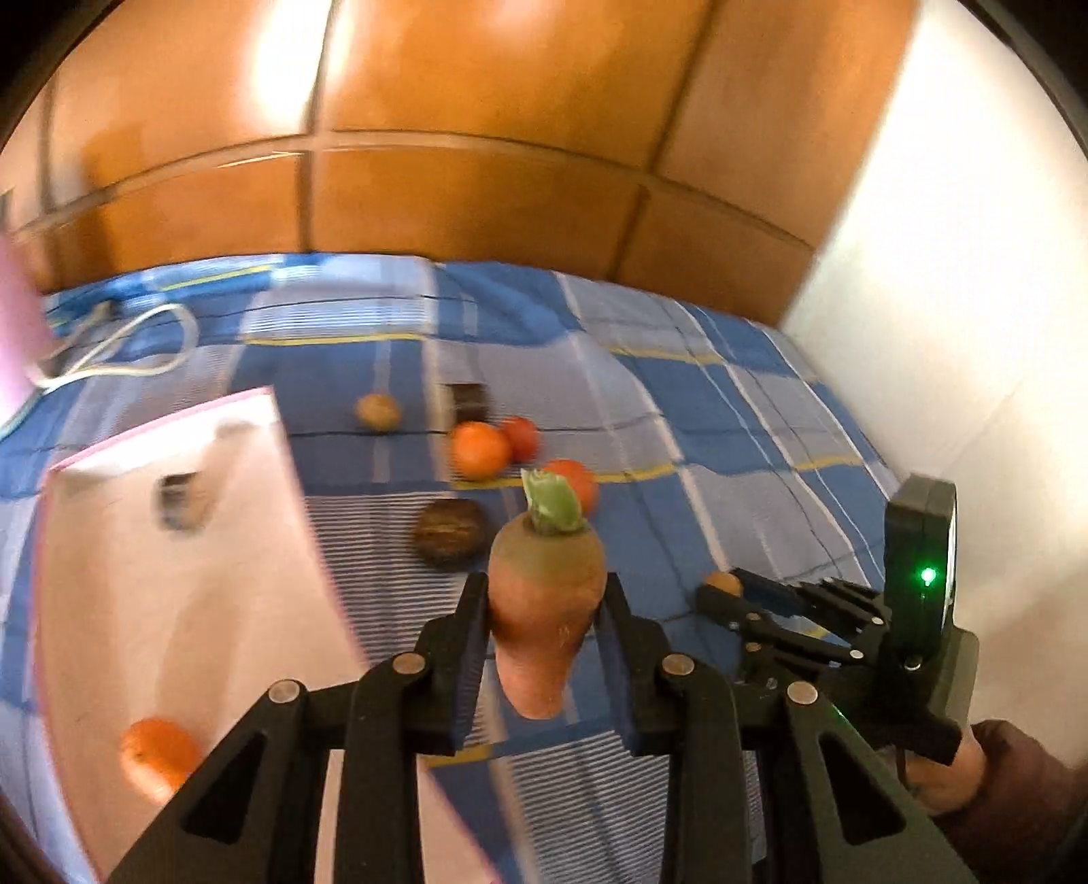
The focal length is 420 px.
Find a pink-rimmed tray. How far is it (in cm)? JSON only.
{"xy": [205, 599], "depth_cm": 15.8}
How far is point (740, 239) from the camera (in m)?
0.505
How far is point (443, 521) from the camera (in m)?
0.212
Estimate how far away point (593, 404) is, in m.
0.336
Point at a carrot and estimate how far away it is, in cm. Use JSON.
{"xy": [546, 599], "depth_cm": 9.8}
